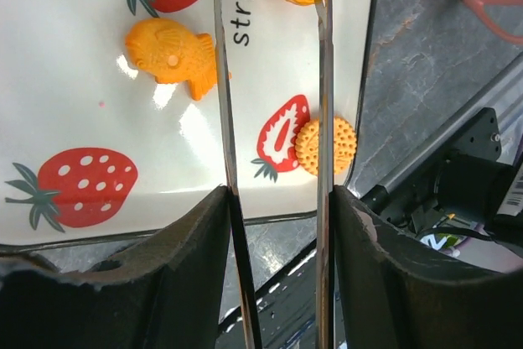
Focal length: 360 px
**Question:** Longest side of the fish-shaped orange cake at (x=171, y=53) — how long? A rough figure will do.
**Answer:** 0.05 metres

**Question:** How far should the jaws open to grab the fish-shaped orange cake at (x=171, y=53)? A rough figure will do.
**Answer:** 0.03 metres

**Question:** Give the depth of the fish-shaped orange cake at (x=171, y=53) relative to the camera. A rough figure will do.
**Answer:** 0.20 metres

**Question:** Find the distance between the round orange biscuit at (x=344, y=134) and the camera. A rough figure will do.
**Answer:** 0.28 metres

